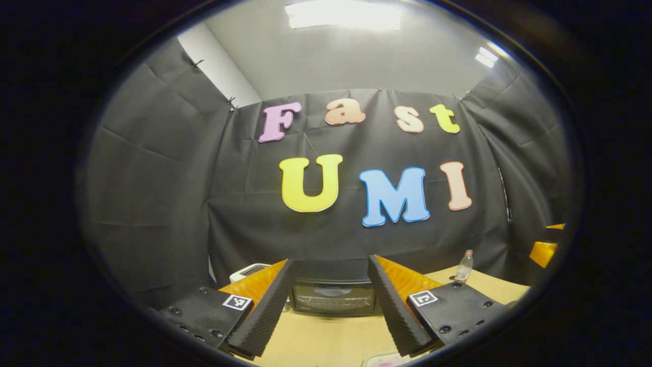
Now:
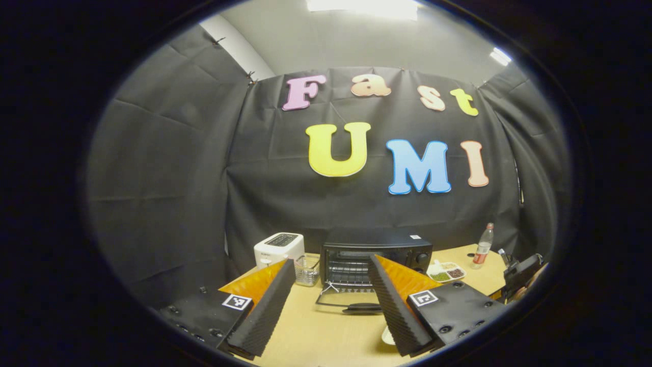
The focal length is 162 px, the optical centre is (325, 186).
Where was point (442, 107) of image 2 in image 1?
[420, 128]
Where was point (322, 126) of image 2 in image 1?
[295, 159]
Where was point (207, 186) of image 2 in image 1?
[189, 219]
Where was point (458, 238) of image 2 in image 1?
[439, 263]
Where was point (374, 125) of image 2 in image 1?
[347, 155]
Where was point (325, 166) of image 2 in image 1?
[297, 202]
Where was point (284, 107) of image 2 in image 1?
[260, 138]
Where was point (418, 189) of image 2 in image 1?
[394, 220]
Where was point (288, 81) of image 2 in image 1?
[265, 110]
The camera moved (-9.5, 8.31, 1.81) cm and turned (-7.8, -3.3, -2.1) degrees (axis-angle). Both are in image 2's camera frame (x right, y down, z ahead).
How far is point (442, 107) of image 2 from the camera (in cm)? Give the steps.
In image 1: (420, 128)
Lens distortion: too large to triangulate
Depth by eye ≈ 75.7 cm
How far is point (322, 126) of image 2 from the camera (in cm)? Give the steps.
In image 1: (295, 159)
Lens distortion: too large to triangulate
Depth by eye ≈ 87.8 cm
